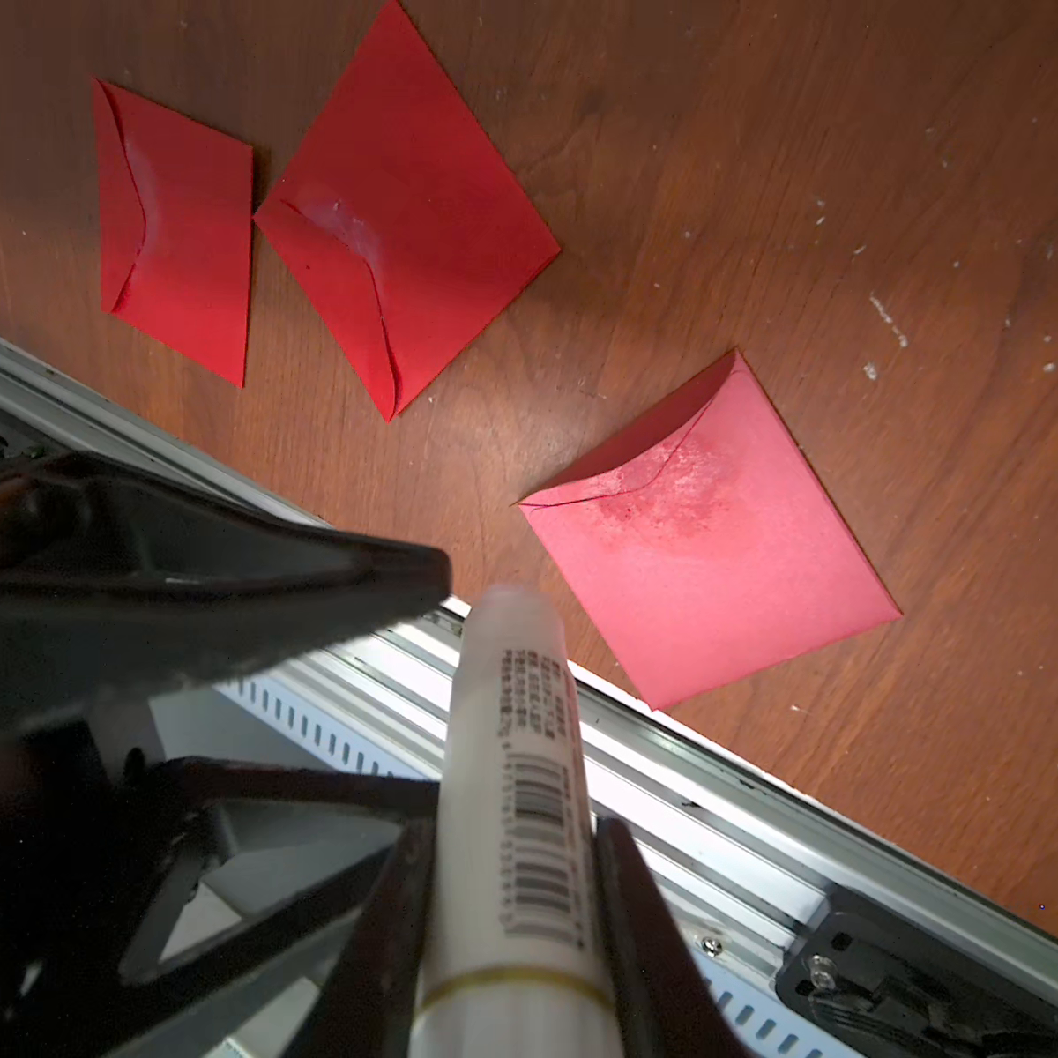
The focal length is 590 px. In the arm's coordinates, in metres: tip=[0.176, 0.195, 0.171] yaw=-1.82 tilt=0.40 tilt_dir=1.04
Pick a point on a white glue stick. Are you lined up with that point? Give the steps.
White glue stick: pixel (512, 997)
Where the gripper would land: (681, 519)
Offset right in the picture ≈ 0.009 m (measured parallel to the ground, though from here the point appears left of the landing spot)
Offset up in the picture ≈ 0.012 m (measured parallel to the ground, though from here the point appears below the landing spot)
Picture right, in the arm's axes = (cos(yaw), sin(yaw)) = (cos(-1.82), sin(-1.82)) = (-0.247, -0.969)
Picture up, in the arm's axes = (-sin(yaw), cos(yaw)) = (0.969, -0.247)
Move = offset right × picture right + offset up × picture up = 0.009 × (-0.247, -0.969) + 0.012 × (0.969, -0.247) = (0.009, -0.012) m
Goal = tip + move = (0.176, 0.195) + (0.009, -0.012) = (0.185, 0.183) m
Length of the move = √(0.009² + (-0.012)²) = 0.015 m
Lined up (within 0.02 m)? 0.015 < 0.02, so yes
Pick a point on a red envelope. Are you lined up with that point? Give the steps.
Red envelope: pixel (689, 526)
Where the gripper would land: (681, 519)
Offset right in the picture ≈ 0.003 m
Offset up in the picture ≈ -0.002 m
Picture right, in the arm's axes = (cos(yaw), sin(yaw)) = (cos(-1.82), sin(-1.82)) = (-0.247, -0.969)
Picture up, in the arm's axes = (-sin(yaw), cos(yaw)) = (0.969, -0.247)
Move = offset right × picture right + offset up × picture up = 0.003 × (-0.247, -0.969) + (-0.002) × (0.969, -0.247) = (-0.003, -0.002) m
Goal = tip + move = (0.176, 0.195) + (-0.003, -0.002) = (0.173, 0.193) m
Length of the move = √((-0.003)² + (-0.002)²) = 0.004 m
Lined up (within 0.02 m)? 0.004 < 0.02, so yes
